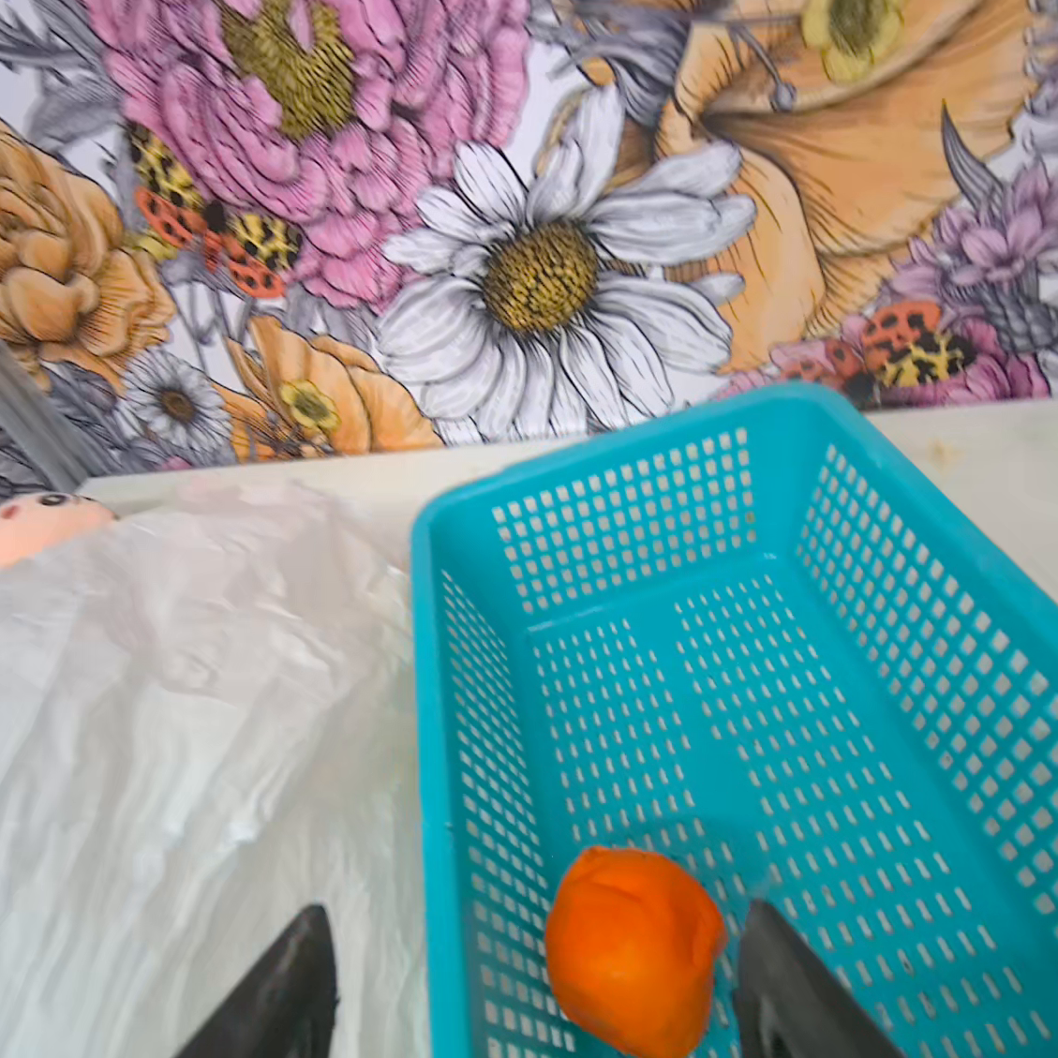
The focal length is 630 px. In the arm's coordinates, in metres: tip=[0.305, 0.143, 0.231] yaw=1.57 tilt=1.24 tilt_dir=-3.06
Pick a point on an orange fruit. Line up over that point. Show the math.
Orange fruit: pixel (636, 932)
Where the gripper would land: below the image
Offset right in the image ~ 0.000 m
Offset up in the image ~ 0.044 m
Image right, in the arm's axes = (cos(yaw), sin(yaw)) = (cos(1.57), sin(1.57)) = (0.001, 1.000)
Image up, in the arm's axes = (-sin(yaw), cos(yaw)) = (-1.000, 0.001)
Move = offset right * image right + offset up * image up = 0.000 * (0.001, 1.000) + 0.044 * (-1.000, 0.001) = (-0.044, 0.000) m
Target = tip + move = (0.305, 0.143) + (-0.044, 0.000) = (0.261, 0.143) m
Distance to move = sqrt((-0.044)**2 + 0.000**2) = 0.044 m
Lined up before the move (within 0.02 m)? 0.044 >= 0.02, so no
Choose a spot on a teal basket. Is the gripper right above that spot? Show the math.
Teal basket: pixel (749, 671)
Where the gripper would land: below the image
Offset right in the image ~ 0.074 m
Offset up in the image ~ 0.194 m
Image right, in the arm's axes = (cos(yaw), sin(yaw)) = (cos(1.57), sin(1.57)) = (0.001, 1.000)
Image up, in the arm's axes = (-sin(yaw), cos(yaw)) = (-1.000, 0.001)
Move = offset right * image right + offset up * image up = 0.074 * (0.001, 1.000) + 0.194 * (-1.000, 0.001) = (-0.194, 0.074) m
Target = tip + move = (0.305, 0.143) + (-0.194, 0.074) = (0.111, 0.217) m
Distance to move = sqrt((-0.194)**2 + 0.074**2) = 0.208 m
Lined up (within 0.02 m)? 0.208 >= 0.02, so no
